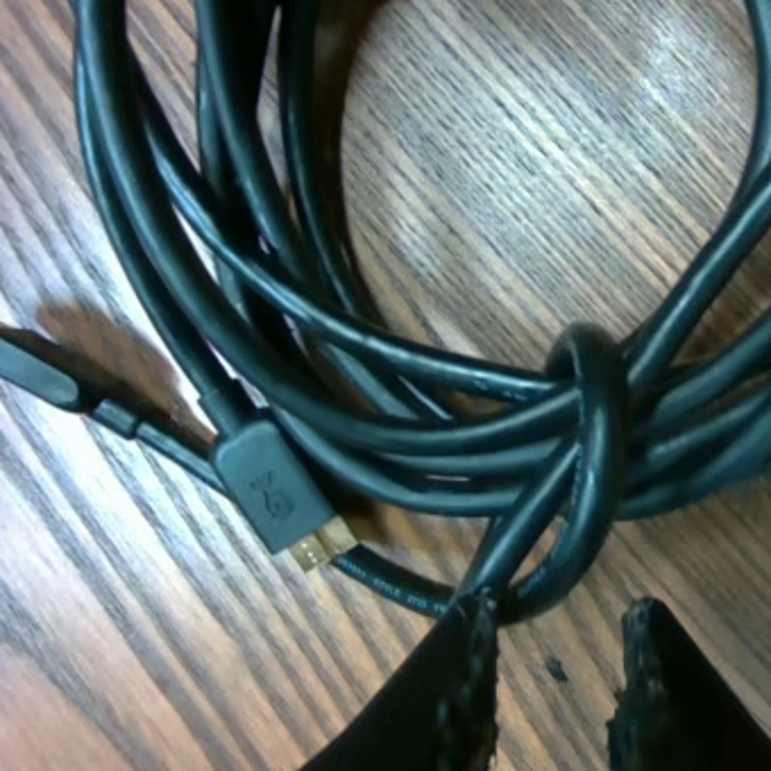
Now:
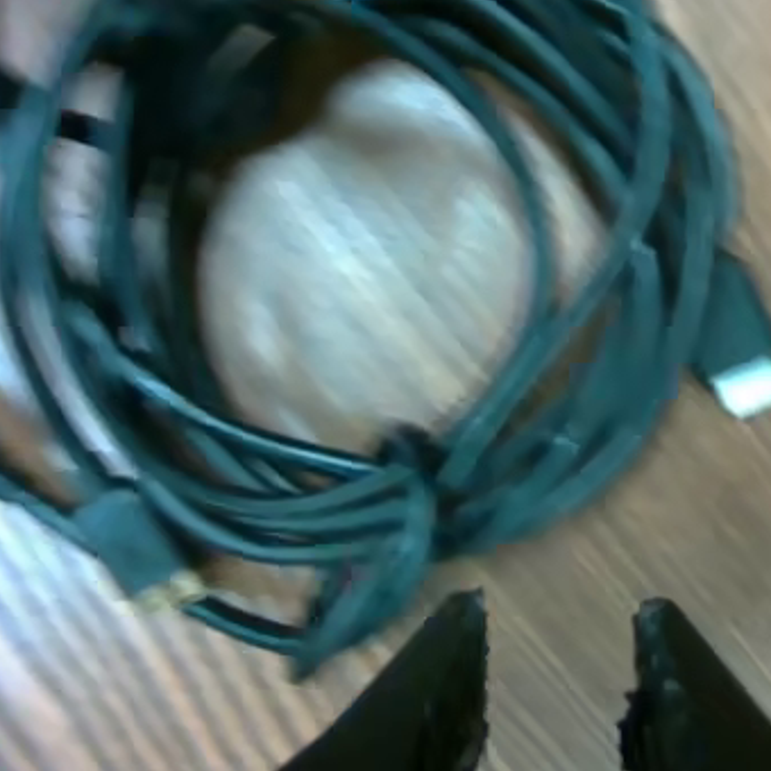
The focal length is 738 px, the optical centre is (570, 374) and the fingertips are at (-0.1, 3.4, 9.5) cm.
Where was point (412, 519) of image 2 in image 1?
[586, 451]
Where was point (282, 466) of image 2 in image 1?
[432, 386]
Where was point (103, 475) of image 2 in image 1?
[244, 407]
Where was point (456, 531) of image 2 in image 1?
[661, 471]
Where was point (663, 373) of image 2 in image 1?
out of view
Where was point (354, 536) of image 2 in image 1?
[525, 476]
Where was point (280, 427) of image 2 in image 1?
[441, 342]
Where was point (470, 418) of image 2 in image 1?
[673, 300]
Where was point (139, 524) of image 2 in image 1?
[279, 464]
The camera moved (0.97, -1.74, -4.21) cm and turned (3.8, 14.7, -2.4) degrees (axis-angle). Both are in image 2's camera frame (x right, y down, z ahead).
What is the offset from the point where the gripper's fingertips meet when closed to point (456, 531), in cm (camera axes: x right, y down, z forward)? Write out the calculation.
Same point in image 1: (661, 471)
Lens distortion: small
Corrected for the turn = (661, 471) rotated by (-3.8, -14.7, 2.4) degrees = (465, 522)
Disparity in x = 465 - 456 = 9 px, too small to triangulate
Estimated depth ≈ 15.2 cm
Right of the camera = (x - centre x) · depth / focal length = (456 - 570) · 15.2 / 738 = -2.3 cm
Down from the camera = (y - centre y) · depth / focal length = (531 - 374) · 15.2 / 738 = 3.2 cm
From the fingertips = (right, down, depth) - fingertips = (-2.3, 3.2, 15.2) - (-0.1, 3.4, 9.5) = (-2.2, -0.2, 5.7) cm
Is that point where the fingertips would close? no
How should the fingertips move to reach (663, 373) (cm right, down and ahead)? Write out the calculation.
Same point in image 1: out of view, so can't triangulate
Estimated depth ≈ 15.4 cm
Right of the camera = (x - centre x) · depth / focal length = (663 - 570) · 15.4 / 738 = 1.9 cm
Down from the camera = (y - centre y) · depth / focal length = (373 - 374) · 15.4 / 738 = 0.0 cm
From the fingertips = (right, down, depth) - fingertips = (1.9, 0.0, 15.4) - (-0.1, 3.4, 9.5) = (2.0, -3.4, 5.9) cm
Is that point where the fingertips would close? no
